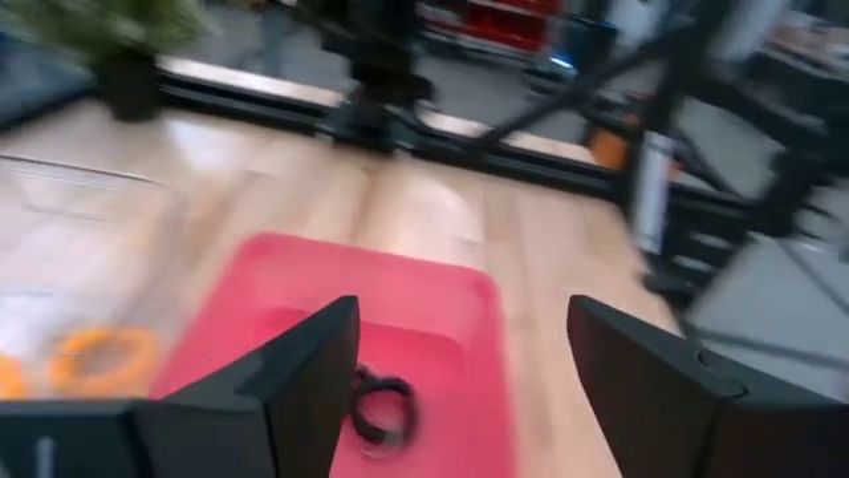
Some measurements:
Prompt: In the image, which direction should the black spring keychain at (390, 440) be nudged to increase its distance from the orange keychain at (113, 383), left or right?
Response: Right.

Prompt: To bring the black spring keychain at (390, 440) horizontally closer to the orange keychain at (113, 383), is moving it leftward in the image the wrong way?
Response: No.

